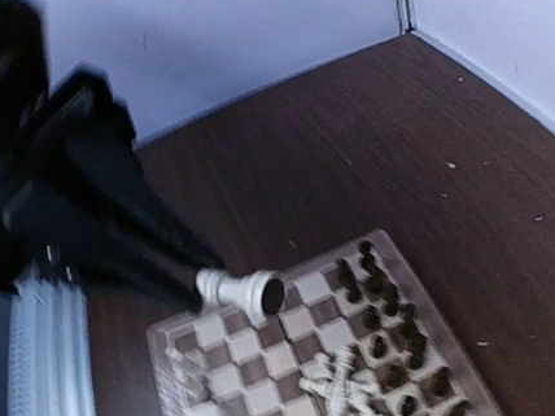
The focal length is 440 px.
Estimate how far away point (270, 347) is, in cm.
42.2
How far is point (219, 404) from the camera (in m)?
0.40
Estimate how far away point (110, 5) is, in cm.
65.6
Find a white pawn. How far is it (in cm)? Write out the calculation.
Pixel: (256, 293)
Opposite edges: (201, 295), (282, 297)
Apparent size = sqrt((282 - 201)^2 + (297 - 295)^2) = 81 px
Real size ≈ 2.9 cm
Depth = focal length * real size / apparent size = 440 * 2.9 / 81 = 15.8 cm
